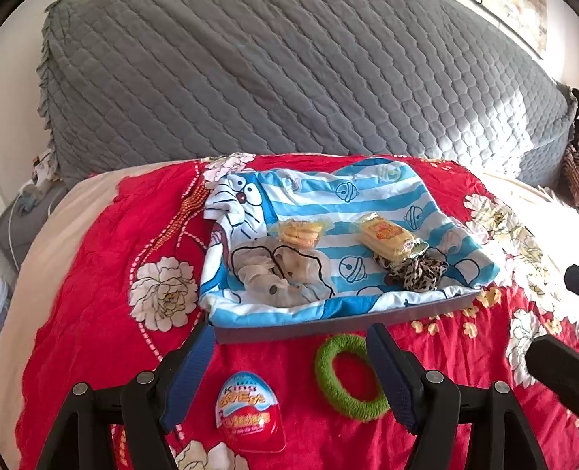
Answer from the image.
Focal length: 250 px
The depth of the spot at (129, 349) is 19.6 centimeters.
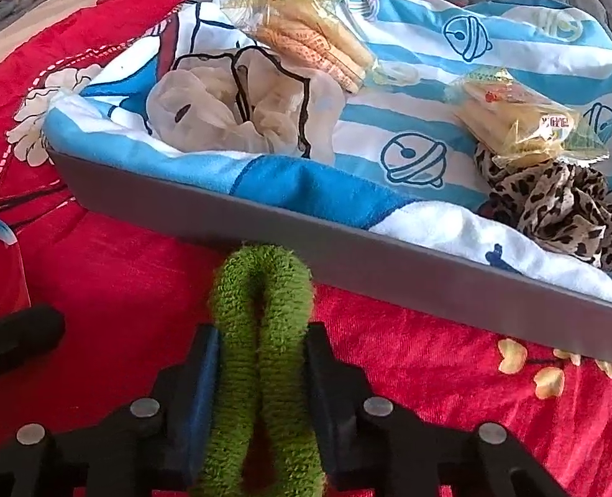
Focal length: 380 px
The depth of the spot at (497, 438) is 6.9 centimeters.
